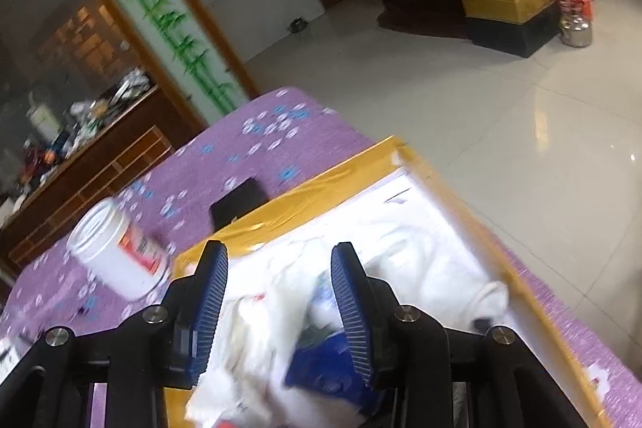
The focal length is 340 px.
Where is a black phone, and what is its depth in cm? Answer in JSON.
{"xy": [239, 203], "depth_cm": 41.0}
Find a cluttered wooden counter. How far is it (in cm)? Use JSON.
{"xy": [91, 159], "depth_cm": 112.0}
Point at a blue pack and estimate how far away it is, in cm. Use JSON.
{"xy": [321, 367], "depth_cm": 15.3}
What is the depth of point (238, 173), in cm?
47.8
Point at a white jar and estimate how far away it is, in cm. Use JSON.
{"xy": [124, 252], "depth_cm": 34.9}
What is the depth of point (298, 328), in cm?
16.9
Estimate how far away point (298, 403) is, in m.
0.161
